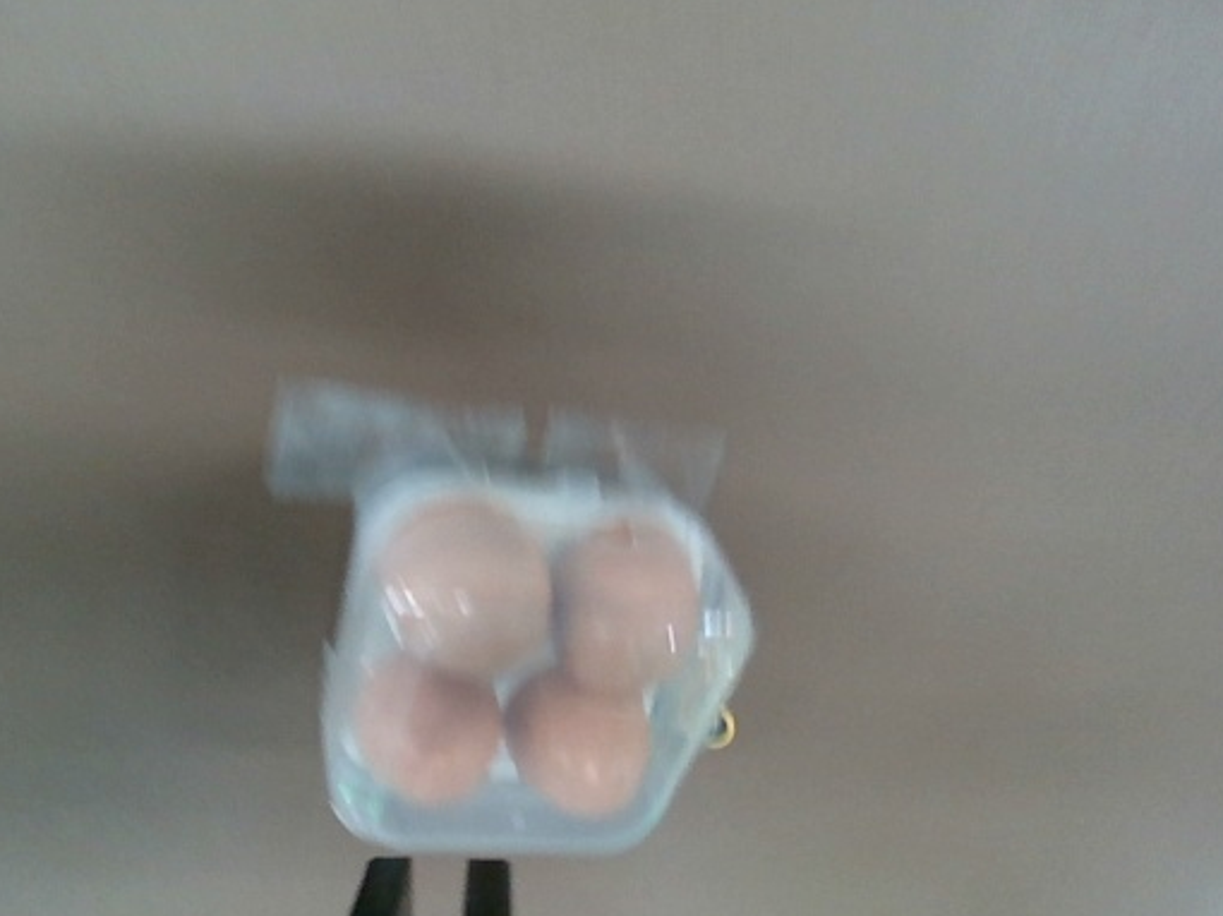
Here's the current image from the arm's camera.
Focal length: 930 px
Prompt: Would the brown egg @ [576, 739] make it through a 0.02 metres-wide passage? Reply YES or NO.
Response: NO

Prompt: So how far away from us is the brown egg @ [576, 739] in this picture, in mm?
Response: 247 millimetres

